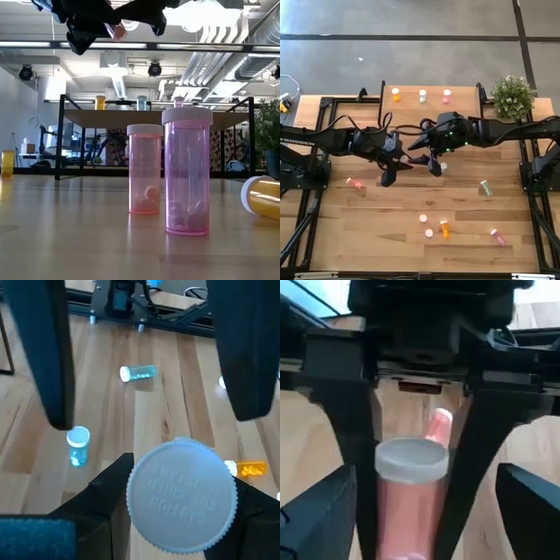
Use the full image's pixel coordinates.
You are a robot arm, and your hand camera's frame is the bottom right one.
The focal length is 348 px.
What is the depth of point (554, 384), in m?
0.134
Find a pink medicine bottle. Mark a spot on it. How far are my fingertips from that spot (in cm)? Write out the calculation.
Where the fingertips would meet: at (433, 477), depth ~ 10.9 cm
Pink medicine bottle: at (408, 519), depth ~ 13.8 cm
Forward = object depth - fingertip depth = 13.8 - 10.9 = 2.9 cm
Right of the fingertips ~ -0.7 cm
Down from the fingertips ~ 2.2 cm
Distance = sqrt(forward**2 + right**2 + down**2) = sqrt(2.9**2 + (-0.7)**2 + 2.2**2) = 3.7 cm
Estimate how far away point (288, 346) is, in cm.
12.5
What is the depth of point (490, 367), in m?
0.133
